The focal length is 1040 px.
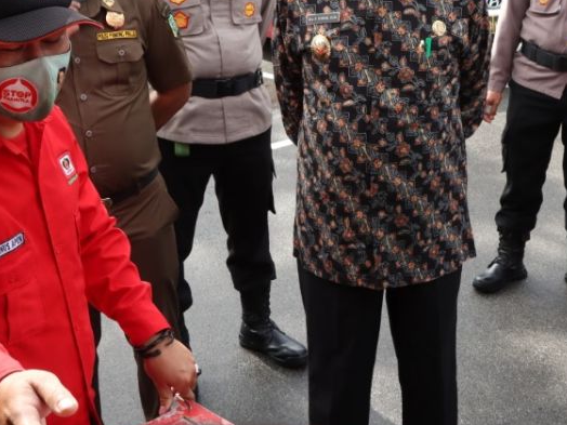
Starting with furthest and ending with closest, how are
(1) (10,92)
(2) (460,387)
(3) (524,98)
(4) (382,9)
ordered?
(3) (524,98), (2) (460,387), (4) (382,9), (1) (10,92)

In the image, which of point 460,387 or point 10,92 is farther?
point 460,387

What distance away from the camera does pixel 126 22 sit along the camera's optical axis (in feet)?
11.9

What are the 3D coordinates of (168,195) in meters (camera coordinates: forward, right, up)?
(3.85, -0.42, 0.07)

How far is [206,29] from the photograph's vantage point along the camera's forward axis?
14.4ft

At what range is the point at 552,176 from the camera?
6.60m

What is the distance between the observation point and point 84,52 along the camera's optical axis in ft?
11.6

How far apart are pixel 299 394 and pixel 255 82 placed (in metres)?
1.29

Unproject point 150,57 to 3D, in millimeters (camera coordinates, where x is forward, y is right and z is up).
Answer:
(3801, -479, 562)

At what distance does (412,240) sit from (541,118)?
2102 millimetres

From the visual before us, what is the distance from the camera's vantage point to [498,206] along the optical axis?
6.15 metres

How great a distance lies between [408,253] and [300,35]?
73 cm

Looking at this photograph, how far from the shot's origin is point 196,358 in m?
4.61

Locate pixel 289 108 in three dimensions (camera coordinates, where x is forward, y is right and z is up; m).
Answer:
(3.51, 0.02, 0.35)

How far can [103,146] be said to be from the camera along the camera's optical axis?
3.57 metres

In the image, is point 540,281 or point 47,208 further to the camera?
point 540,281

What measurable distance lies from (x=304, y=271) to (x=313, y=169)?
13.3 inches

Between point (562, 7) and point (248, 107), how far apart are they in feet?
5.23

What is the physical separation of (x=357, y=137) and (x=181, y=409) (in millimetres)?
1162

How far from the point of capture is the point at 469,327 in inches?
186

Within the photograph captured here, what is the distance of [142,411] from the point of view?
402 centimetres

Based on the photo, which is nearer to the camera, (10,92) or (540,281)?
(10,92)

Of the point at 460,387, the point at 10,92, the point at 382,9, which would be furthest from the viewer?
the point at 460,387
